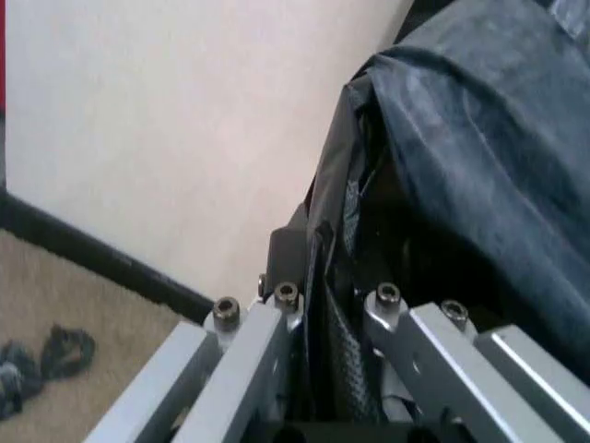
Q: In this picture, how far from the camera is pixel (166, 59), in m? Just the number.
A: 0.360
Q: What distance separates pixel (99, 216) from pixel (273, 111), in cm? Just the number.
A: 30.9
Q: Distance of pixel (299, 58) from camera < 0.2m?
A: No.
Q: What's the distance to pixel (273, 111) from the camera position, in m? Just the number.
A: 0.385
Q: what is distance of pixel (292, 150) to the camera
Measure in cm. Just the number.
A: 40.8
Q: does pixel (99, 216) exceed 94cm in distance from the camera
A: No.
